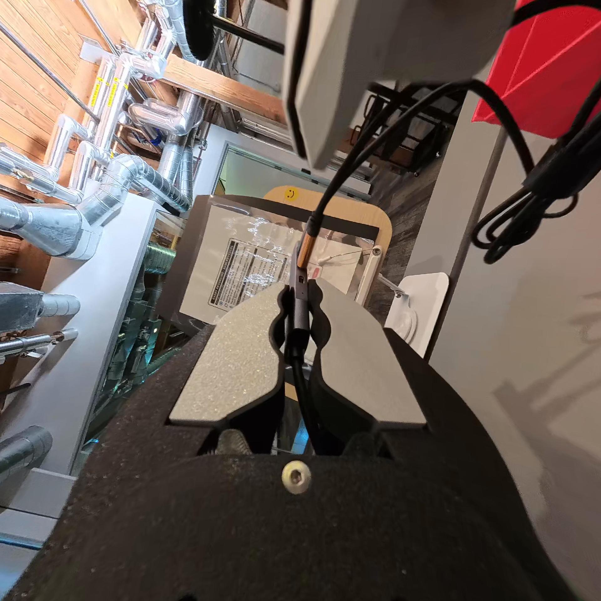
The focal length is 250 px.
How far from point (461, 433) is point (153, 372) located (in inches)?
222.41

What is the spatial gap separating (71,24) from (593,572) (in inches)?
160.13

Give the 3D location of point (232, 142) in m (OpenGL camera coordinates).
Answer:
(-1.039, 2.414, -3.847)

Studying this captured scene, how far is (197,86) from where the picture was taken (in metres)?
2.54

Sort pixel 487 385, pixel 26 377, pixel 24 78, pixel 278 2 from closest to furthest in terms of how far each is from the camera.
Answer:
1. pixel 487 385
2. pixel 24 78
3. pixel 26 377
4. pixel 278 2

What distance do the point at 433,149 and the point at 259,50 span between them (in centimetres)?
428.5

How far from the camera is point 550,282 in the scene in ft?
0.86

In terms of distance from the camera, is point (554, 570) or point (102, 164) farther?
point (102, 164)

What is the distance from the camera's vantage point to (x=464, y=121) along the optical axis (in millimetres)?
539

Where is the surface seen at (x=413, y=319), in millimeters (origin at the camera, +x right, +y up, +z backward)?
(209, -35, -465)

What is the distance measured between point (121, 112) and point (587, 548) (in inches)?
161.87

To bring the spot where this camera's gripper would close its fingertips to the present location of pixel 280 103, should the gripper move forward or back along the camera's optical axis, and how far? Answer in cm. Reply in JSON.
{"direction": "forward", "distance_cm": 247.1}

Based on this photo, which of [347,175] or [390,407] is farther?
[347,175]

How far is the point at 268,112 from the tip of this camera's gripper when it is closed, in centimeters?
317.4

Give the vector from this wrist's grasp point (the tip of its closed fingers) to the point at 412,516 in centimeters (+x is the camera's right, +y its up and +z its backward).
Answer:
(2.1, -4.7, 9.9)

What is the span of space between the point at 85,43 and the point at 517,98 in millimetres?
3825

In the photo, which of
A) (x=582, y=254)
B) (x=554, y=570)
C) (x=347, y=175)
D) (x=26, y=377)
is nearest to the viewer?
(x=554, y=570)

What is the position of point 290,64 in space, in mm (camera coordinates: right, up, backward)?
(-4, 90, -96)

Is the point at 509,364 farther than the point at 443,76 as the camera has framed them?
Yes

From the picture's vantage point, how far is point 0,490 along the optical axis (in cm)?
239.4

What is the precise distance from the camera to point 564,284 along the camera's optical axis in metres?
0.25

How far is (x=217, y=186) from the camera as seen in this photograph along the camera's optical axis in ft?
13.90

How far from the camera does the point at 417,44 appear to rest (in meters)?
0.07

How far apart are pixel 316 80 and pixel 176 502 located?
0.11 meters

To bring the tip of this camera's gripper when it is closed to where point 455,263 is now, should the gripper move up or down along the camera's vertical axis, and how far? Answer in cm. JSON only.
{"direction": "up", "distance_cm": 5.3}

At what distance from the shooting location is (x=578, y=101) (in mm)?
251

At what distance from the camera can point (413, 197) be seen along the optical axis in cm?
243.5
